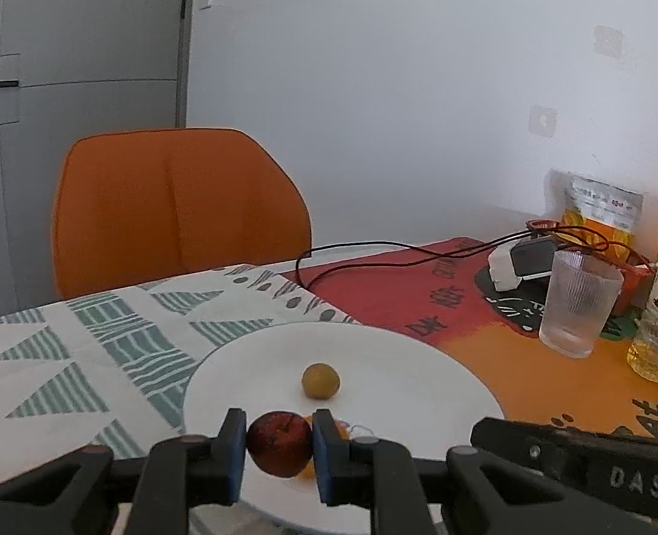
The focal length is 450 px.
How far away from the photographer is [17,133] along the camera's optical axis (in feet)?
3.979

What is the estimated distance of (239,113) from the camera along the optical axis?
4.572ft

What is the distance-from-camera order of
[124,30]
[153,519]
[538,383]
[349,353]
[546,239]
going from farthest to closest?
[124,30]
[546,239]
[538,383]
[349,353]
[153,519]

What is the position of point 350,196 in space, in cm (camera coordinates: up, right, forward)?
(17.7, 5.5, 111.4)

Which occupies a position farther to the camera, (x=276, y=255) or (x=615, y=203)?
(x=276, y=255)

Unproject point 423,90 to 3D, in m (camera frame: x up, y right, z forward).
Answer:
(0.379, 0.205, 0.898)

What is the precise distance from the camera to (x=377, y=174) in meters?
1.040

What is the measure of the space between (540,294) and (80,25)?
62.68 inches

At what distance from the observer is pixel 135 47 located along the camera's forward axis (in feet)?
4.647

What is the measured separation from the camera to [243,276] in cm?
52.8

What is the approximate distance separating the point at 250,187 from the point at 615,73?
27.57 inches

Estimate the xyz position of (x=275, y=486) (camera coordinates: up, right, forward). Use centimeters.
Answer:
(-11.5, -2.6, 21.6)

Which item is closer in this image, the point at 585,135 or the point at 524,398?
the point at 524,398

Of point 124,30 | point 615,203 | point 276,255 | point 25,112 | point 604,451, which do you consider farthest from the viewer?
point 124,30

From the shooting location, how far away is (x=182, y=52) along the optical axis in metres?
1.547

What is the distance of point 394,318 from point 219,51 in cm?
130.3

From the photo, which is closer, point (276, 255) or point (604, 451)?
point (604, 451)

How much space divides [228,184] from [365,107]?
416mm

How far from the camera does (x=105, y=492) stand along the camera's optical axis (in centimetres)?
7.6

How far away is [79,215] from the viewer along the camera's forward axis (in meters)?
0.591

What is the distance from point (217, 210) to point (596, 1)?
2.630 ft

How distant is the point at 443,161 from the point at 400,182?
0.126 metres

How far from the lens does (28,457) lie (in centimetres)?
21.7
